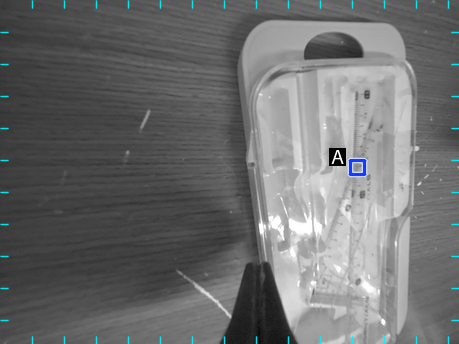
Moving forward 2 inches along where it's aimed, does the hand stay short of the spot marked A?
No

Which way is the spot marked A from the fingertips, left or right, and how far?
Right 2.2 inches

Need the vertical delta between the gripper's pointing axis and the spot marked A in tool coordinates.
Up 1.6 inches

